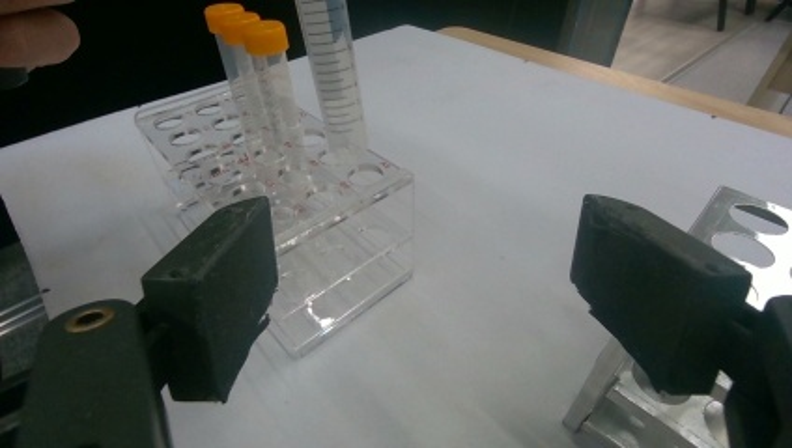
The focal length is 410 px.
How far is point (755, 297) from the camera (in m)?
0.129
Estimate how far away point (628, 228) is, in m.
0.083
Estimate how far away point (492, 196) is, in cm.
28.6
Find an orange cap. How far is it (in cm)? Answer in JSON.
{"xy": [266, 32], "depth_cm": 18.9}
